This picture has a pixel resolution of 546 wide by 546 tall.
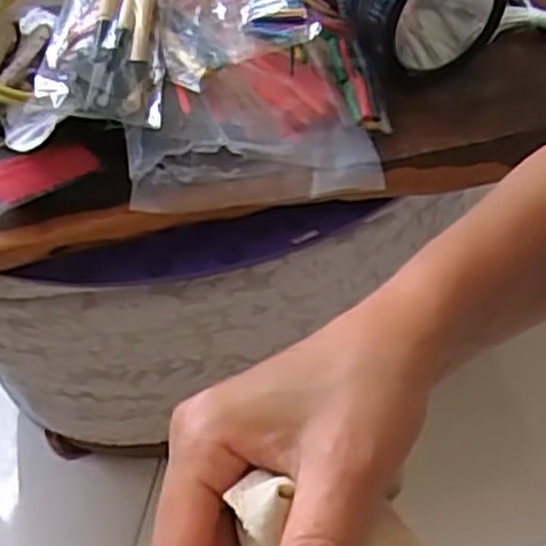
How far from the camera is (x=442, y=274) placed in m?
0.288

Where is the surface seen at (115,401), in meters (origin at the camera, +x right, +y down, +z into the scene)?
(-0.130, 0.106, 0.695)

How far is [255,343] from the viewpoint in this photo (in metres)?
0.659

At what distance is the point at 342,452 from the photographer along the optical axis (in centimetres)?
23.4

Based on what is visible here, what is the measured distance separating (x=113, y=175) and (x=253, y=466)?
0.348m

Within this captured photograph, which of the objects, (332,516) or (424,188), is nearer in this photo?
(332,516)

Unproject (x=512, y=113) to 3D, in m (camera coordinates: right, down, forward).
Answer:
(0.176, -0.117, 0.582)

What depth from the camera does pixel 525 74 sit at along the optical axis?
1.994 ft

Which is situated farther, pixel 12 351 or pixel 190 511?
pixel 12 351

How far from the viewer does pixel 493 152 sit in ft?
1.869

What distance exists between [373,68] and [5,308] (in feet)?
1.060

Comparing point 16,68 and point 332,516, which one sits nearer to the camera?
point 332,516

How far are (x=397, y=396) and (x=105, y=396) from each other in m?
0.478

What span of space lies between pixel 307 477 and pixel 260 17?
0.385 meters

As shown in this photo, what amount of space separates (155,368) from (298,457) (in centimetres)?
42.7

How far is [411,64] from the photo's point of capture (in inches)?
22.85

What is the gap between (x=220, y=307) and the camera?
613 millimetres

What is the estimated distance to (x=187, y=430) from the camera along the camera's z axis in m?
0.251

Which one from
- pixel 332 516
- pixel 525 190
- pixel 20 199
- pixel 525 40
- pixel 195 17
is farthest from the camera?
pixel 525 40

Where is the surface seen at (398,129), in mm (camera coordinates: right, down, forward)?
(89, -102, 568)

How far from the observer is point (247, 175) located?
523mm

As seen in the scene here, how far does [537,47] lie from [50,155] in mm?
380

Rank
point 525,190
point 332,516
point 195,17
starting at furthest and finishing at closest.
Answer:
point 195,17, point 525,190, point 332,516
